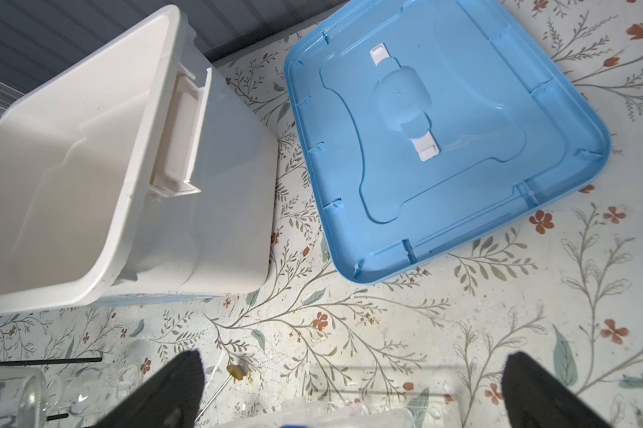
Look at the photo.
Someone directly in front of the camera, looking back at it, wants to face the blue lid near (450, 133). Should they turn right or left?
Left.

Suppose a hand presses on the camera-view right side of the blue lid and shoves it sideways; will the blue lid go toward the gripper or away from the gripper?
Toward the gripper.

